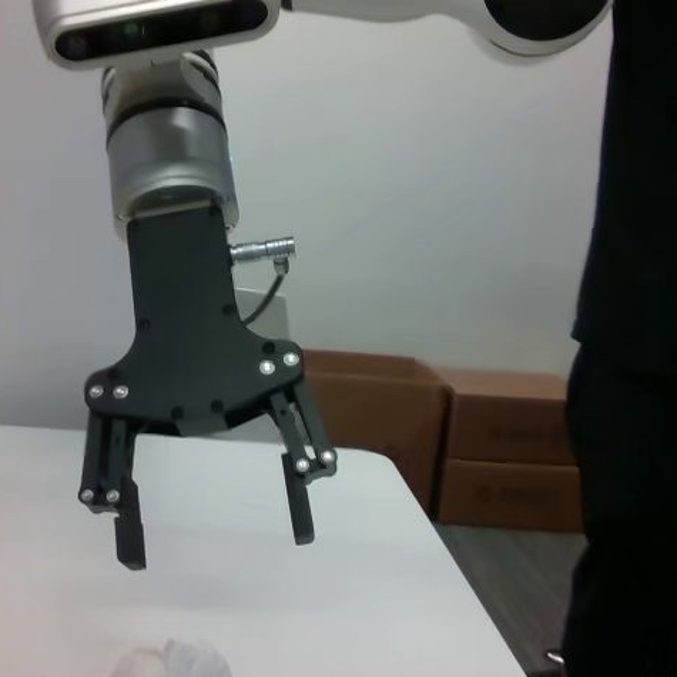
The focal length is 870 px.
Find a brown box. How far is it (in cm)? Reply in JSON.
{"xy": [493, 495], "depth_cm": 261.8}
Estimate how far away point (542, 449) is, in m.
2.600
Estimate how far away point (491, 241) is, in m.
2.875
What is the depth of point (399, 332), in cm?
291.2
